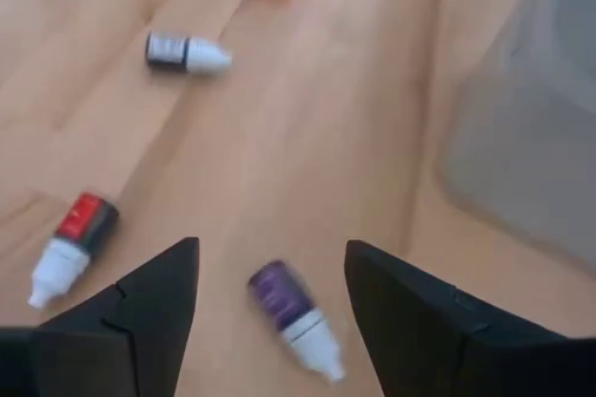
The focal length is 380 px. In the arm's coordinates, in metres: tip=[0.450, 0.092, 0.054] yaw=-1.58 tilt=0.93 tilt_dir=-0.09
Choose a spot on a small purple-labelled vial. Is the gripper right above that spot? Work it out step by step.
Small purple-labelled vial: at (279, 292)
Going straight down, the gripper lands at: (258, 300)
Error right in the image ≈ 0.008 m
Error up in the image ≈ 0.002 m
Image right, in the arm's axes = (cos(yaw), sin(yaw)) = (cos(-1.58), sin(-1.58)) = (-0.009, -1.000)
Image up, in the arm's axes = (-sin(yaw), cos(yaw)) = (1.000, -0.009)
Move = error right × image right + error up × image up = 0.008 × (-0.009, -1.000) + 0.002 × (1.000, -0.009) = (0.002, -0.008) m
New position = tip + move = (0.450, 0.092) + (0.002, -0.008) = (0.452, 0.084) m
Length of the move = √(0.002² + (-0.008)²) = 0.008 m
Lined up (within 0.02 m)? 0.008 < 0.02, so yes
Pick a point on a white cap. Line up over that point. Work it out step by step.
White cap: at (209, 60)
Going straight down, the gripper lands at: (258, 300)
Error right in the image ≈ -0.026 m
Error up in the image ≈ 0.136 m
Image right, in the arm's axes = (cos(yaw), sin(yaw)) = (cos(-1.58), sin(-1.58)) = (-0.009, -1.000)
Image up, in the arm's axes = (-sin(yaw), cos(yaw)) = (1.000, -0.009)
Move = error right × image right + error up × image up = -0.026 × (-0.009, -1.000) + 0.136 × (1.000, -0.009) = (0.136, 0.025) m
New position = tip + move = (0.450, 0.092) + (0.136, 0.025) = (0.586, 0.117) m
Length of the move = √(0.136² + 0.025²) = 0.138 m
Lined up to begin with (within 0.02 m)? 0.138 ≥ 0.02, so no
